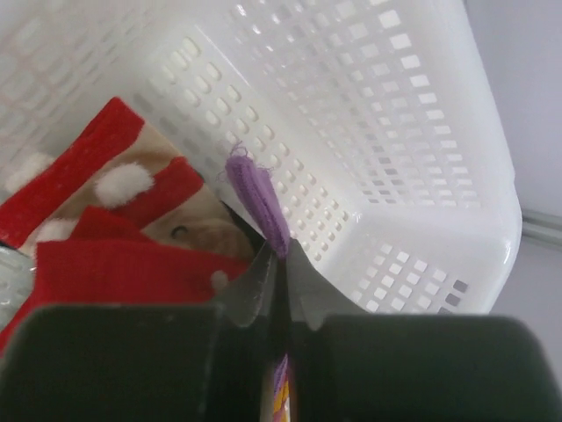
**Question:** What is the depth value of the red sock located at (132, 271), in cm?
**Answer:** approximately 12.7 cm

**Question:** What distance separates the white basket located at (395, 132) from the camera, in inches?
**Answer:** approximately 7.2 in

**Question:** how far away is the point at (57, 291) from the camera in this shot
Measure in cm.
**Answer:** approximately 11.7 cm

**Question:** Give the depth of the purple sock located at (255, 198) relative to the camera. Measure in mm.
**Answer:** approximately 125 mm

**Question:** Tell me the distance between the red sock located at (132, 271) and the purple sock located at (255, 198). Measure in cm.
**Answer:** approximately 5.3 cm

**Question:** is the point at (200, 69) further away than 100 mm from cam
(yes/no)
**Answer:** yes

